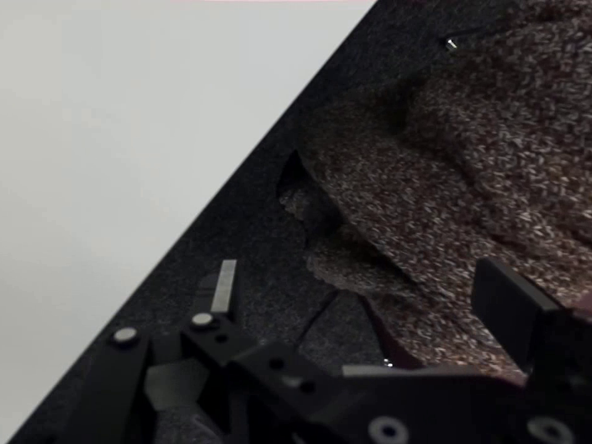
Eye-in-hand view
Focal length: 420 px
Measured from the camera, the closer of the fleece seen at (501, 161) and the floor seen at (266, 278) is the fleece.
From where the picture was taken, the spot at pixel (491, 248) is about 10 in away.
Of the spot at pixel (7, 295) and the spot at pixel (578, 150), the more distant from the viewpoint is the spot at pixel (7, 295).
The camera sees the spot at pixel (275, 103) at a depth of 11 in.
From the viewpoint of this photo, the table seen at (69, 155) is 11 in away.
